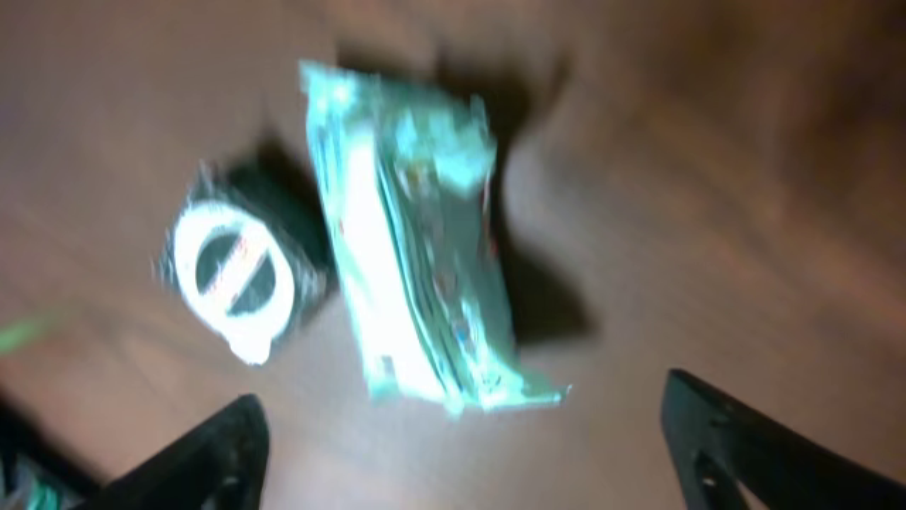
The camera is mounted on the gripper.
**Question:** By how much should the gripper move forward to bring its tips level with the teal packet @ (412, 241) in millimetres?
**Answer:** 49

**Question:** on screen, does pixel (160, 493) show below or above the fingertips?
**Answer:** below

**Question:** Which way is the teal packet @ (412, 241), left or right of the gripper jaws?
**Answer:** left

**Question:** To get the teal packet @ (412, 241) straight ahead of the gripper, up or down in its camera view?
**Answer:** up

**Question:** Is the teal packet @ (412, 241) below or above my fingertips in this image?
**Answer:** above

